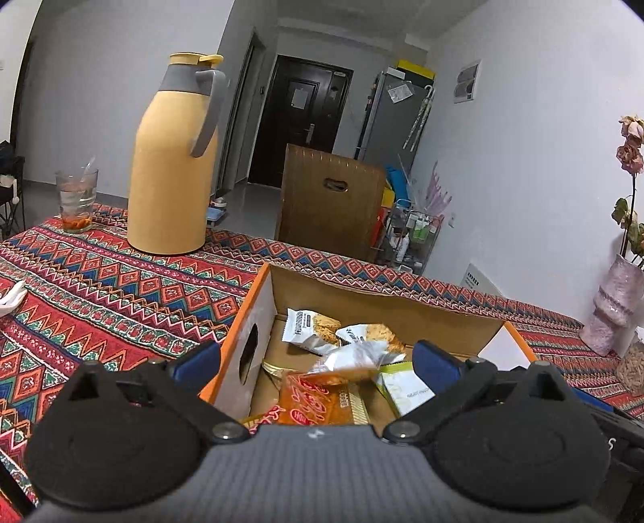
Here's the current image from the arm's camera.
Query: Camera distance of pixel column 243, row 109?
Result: 330.4 cm
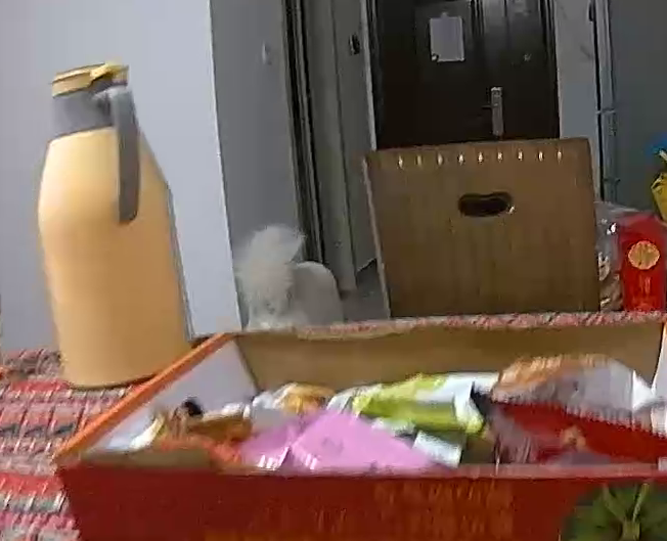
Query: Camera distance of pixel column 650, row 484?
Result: 27.3 cm
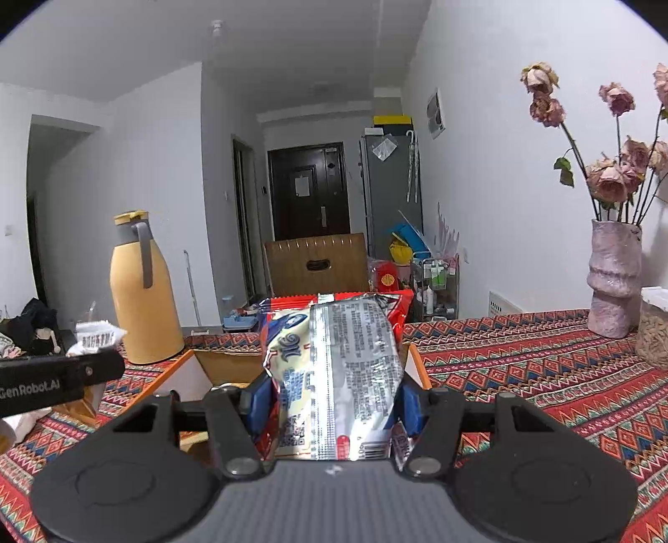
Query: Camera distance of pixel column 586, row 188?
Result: 62.3 cm
